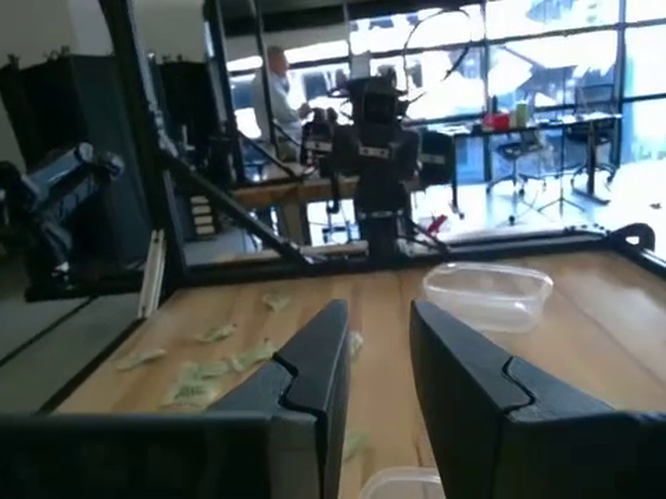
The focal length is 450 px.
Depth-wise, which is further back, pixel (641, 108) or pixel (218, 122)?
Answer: Pixel (641, 108).
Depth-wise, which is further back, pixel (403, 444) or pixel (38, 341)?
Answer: Pixel (38, 341).
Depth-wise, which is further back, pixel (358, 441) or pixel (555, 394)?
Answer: Pixel (358, 441).
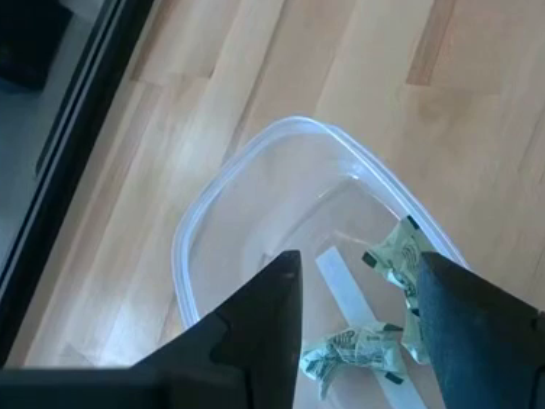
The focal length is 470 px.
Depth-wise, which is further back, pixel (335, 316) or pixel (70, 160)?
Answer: Pixel (70, 160).
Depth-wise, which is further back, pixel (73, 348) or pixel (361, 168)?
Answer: Pixel (73, 348).
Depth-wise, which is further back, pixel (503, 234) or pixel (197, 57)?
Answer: Pixel (197, 57).
